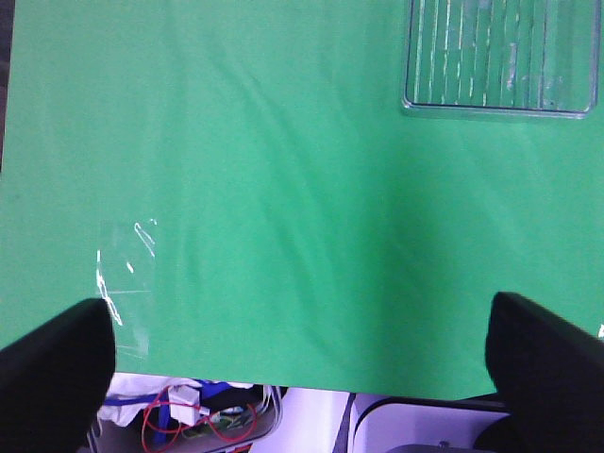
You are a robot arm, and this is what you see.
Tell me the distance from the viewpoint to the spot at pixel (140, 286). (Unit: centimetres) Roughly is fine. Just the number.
39
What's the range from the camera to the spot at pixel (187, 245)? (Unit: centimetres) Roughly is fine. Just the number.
39
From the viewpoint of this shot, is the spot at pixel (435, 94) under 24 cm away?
Nope.
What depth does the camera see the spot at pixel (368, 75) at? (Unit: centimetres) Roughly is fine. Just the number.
39
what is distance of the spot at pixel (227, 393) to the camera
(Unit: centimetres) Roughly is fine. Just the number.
106
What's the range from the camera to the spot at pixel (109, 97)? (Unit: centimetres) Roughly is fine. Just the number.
40
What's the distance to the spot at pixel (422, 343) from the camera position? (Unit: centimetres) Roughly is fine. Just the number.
37
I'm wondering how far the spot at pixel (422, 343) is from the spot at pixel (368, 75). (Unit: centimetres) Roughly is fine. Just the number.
22
